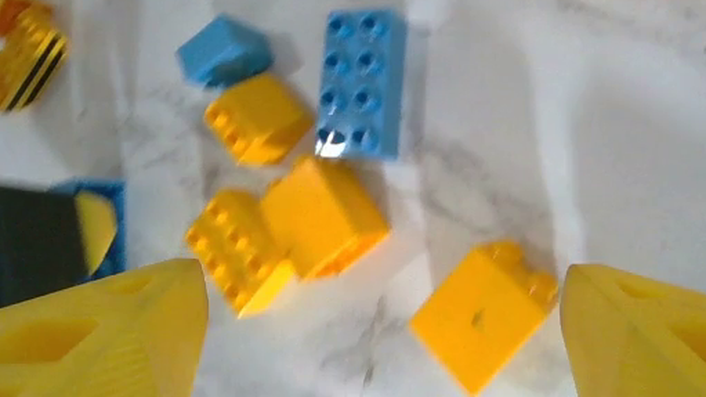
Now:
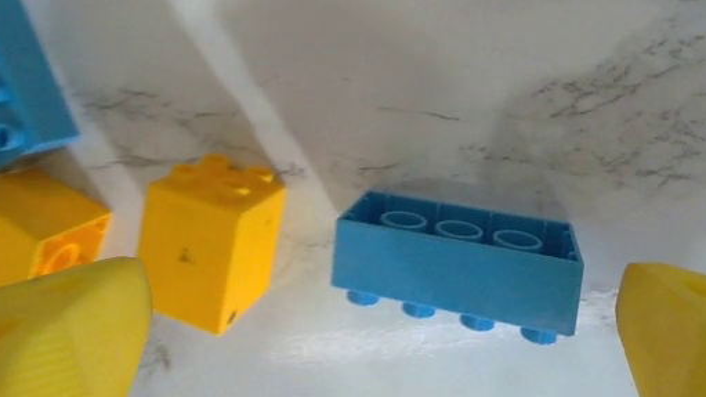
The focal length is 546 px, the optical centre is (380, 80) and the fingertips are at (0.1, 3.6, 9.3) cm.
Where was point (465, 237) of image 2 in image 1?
out of view
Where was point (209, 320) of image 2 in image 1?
[471, 382]
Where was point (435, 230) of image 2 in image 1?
out of view
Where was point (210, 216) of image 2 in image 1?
[518, 301]
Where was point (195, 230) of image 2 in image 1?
[499, 304]
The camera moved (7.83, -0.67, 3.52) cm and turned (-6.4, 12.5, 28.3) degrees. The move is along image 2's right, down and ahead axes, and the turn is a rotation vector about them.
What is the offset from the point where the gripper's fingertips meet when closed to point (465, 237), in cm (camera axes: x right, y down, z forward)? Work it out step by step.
Match in image 1: out of view, so can't triangulate
Depth by eye ≈ 14.6 cm
Right of the camera = (x - centre x) · depth / focal length = (465 - 380) · 14.6 / 546 = 2.3 cm
Down from the camera = (y - centre y) · depth / focal length = (237 - 80) · 14.6 / 546 = 4.2 cm
Offset = (right, down, depth) - fingertips = (2.3, 4.2, 14.6) - (0.1, 3.6, 9.3) = (2.2, 0.6, 5.3) cm
Between the fingers? no
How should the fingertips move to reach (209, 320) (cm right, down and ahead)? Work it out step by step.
Match in image 1: (471, 382)
Lens distortion: small
Without the rotation = (471, 382) rotated by (6.4, -12.5, -28.3) degrees = (461, 256)
Disparity in x = 461 - 209 = 252 px
Pixels from centre = 461 - 380 = 81 px
Depth = (focal length · move right - pixels from centre · move ahead) / disparity = (546 · 7.83 - 81 · 3.52) / 252 = (4275.18 - 285.12) / 252 = 3990.06 / 252 = 15.8 cm
Right of the camera = (x - centre x) · depth / focal length = (209 - 380) · 15.8 / 546 = -4.9 cm
Down from the camera = (y - centre y) · depth / focal length = (320 - 80) · 15.8 / 546 = 6.9 cm
Offset = (right, down, depth) - fingertips = (-4.9, 6.9, 15.8) - (0.1, 3.6, 9.3) = (-5.0, 3.3, 6.5) cm
Between the fingers? no
